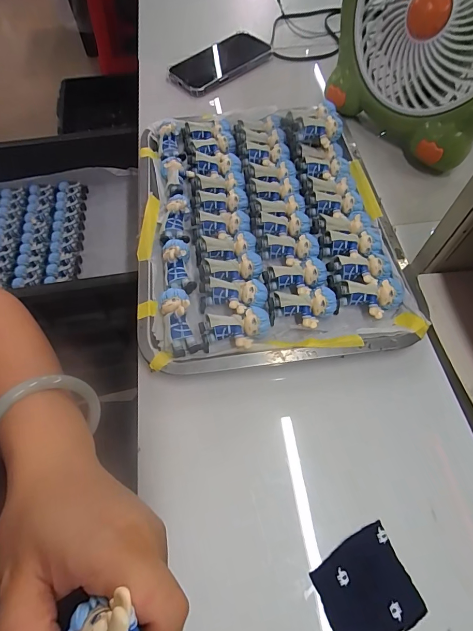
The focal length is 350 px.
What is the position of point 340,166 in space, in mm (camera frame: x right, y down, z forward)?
(119, -170, 396)

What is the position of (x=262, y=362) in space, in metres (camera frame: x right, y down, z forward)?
(0.021, 0.039, 0.290)

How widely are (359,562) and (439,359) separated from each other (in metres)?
0.167

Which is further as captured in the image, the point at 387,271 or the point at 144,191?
the point at 144,191

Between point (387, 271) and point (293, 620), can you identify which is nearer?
point (293, 620)

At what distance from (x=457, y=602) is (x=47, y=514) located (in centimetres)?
26.4

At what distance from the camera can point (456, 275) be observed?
0.334 meters

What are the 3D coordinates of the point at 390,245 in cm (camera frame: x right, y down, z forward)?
(15.4, -7.0, 34.9)

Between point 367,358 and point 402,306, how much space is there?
6.2 cm

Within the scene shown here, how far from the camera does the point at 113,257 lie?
0.748m

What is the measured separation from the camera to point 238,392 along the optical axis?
0.984 ft

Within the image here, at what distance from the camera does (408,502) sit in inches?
10.18

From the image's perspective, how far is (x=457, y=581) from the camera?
236 mm

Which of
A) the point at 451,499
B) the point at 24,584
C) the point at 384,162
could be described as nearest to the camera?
the point at 24,584

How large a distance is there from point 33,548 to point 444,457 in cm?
27.4

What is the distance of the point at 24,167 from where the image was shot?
0.785m

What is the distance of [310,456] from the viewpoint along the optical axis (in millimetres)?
282

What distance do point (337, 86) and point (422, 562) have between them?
50.4 cm

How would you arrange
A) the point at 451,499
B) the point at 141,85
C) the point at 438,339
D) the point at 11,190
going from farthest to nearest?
the point at 11,190
the point at 141,85
the point at 438,339
the point at 451,499

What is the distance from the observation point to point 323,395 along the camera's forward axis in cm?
29.8

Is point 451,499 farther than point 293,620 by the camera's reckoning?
Yes

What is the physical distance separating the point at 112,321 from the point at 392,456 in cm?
54.5

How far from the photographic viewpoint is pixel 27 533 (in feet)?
0.467
